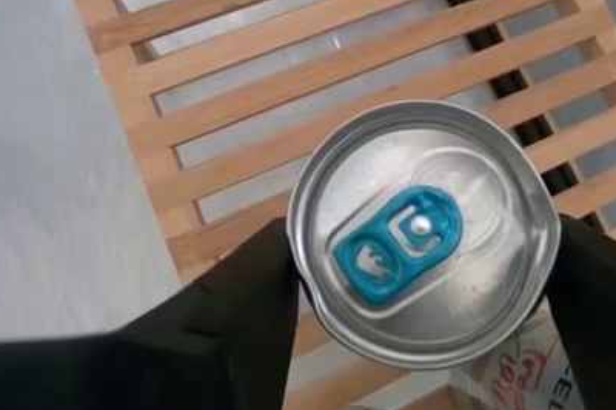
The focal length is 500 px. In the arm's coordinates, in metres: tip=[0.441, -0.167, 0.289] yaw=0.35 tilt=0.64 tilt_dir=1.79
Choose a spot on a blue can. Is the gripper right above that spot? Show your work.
Blue can: at (421, 235)
Spot straight below the gripper: (421, 250)
Gap right in the image ~ -0.003 m
Gap up in the image ~ 0.001 m
Image right, in the arm's axes = (cos(yaw), sin(yaw)) = (cos(0.35), sin(0.35)) = (0.939, 0.343)
Image up, in the arm's axes = (-sin(yaw), cos(yaw)) = (-0.343, 0.939)
Move = gap right * image right + gap up * image up = -0.003 * (0.939, 0.343) + 0.001 * (-0.343, 0.939) = (-0.003, 0.000) m
Target = tip + move = (0.441, -0.167) + (-0.003, 0.000) = (0.438, -0.167) m
Distance to move = sqrt((-0.003)**2 + 0.000**2) = 0.003 m
Lined up (within 0.02 m)? 0.003 < 0.02, so yes
